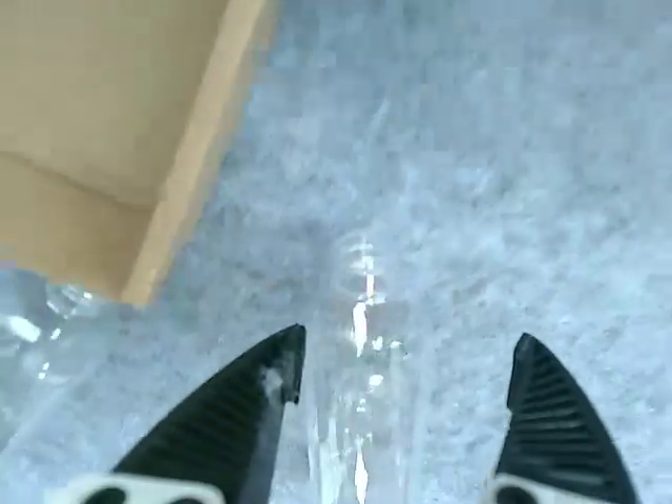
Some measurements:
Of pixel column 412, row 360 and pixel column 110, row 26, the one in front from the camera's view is pixel column 110, row 26.
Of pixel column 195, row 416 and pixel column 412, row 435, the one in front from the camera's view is pixel column 195, row 416.
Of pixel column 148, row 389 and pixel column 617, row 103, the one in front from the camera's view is pixel column 617, row 103.
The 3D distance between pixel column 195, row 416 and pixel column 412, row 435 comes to 12.5 cm.
